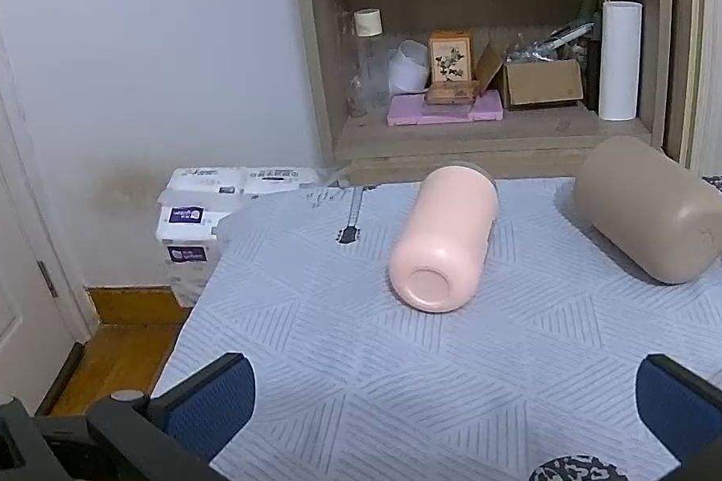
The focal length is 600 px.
If they were exactly equal in size, which would fill more of the frame: the paper roll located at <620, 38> or the pink bottle located at <438, 254>?
the pink bottle
Would a robot that believes the pink bottle located at <438, 254> is further right than the paper roll in this view be mistaken?
yes
Scrolling through this picture from its lower end, which of the paper roll or the pink bottle located at <438, 254> do you come across first?
the pink bottle
Counting pixel columns from the left edge, does the paper roll sit in a lower-numbered column than the pink bottle located at <438, 254>?
no
If the patterned household cloth located at <495, 410> gets towed away from the middle of the image, which side goes first, right or left?
right
Rebuilding this photo as paper cutout layers, should the paper roll be placed in front of the pink bottle located at <438, 254>?
no
